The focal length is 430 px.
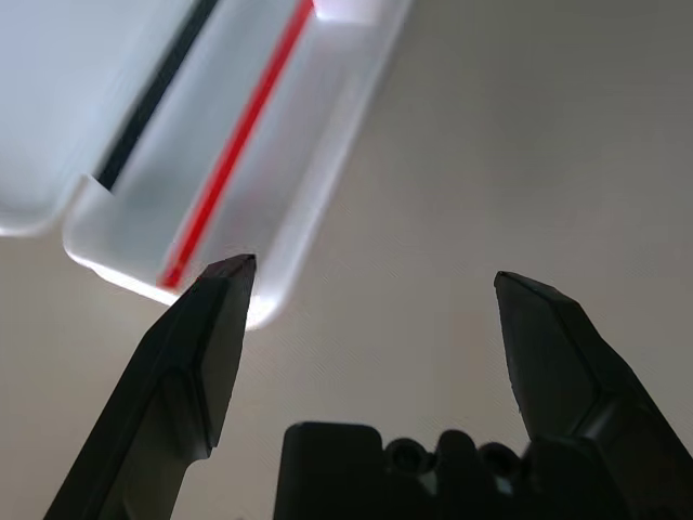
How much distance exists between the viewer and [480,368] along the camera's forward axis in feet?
0.421

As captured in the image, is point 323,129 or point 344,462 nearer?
point 344,462

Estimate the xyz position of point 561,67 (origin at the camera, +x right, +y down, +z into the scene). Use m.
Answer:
(0.080, -0.072, 0.158)

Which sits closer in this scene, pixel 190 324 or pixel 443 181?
pixel 190 324

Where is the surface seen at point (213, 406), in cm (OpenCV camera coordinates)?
(-2.4, 2.6, 7.8)

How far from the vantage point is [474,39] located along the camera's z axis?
0.172m

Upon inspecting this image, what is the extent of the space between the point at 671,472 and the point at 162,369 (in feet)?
0.262

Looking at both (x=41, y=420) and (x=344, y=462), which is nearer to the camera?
(x=344, y=462)

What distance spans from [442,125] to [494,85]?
27mm

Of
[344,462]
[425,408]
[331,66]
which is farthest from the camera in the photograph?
[331,66]

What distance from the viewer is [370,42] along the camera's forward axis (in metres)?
0.179

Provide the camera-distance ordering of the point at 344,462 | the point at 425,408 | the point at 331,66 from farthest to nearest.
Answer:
the point at 331,66 → the point at 425,408 → the point at 344,462

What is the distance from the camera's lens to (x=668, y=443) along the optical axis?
6.6cm

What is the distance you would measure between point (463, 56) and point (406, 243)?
0.274 ft

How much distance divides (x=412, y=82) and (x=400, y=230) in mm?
62

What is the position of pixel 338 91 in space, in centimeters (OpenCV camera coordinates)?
(-0.3, -6.9, 17.3)

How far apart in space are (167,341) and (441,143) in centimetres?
12.0

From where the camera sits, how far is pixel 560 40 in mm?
163

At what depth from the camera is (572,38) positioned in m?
0.162

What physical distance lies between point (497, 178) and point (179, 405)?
123 mm

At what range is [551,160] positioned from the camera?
0.479 ft

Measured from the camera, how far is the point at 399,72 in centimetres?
16.9

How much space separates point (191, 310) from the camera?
8.1 cm
